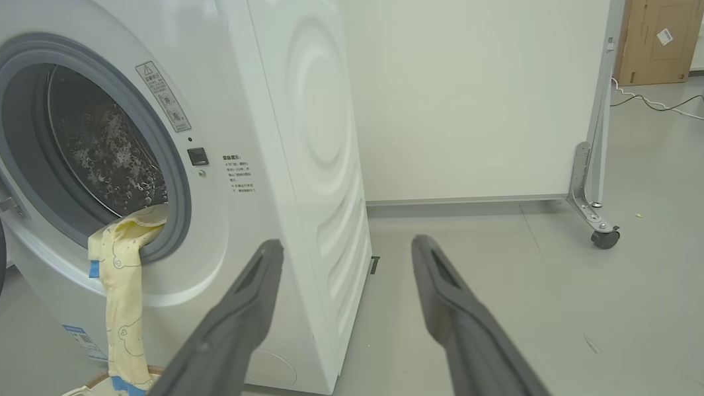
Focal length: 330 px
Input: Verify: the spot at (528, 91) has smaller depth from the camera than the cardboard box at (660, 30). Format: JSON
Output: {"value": true}
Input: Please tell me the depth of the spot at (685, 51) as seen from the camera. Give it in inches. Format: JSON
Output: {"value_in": 72.0}
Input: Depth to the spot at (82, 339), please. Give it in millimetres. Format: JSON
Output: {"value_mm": 664}
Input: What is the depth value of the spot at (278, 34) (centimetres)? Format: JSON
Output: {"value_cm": 39.7}
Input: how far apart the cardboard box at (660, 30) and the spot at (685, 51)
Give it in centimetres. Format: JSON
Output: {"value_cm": 21.3}
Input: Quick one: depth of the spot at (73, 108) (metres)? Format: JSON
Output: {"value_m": 0.548}
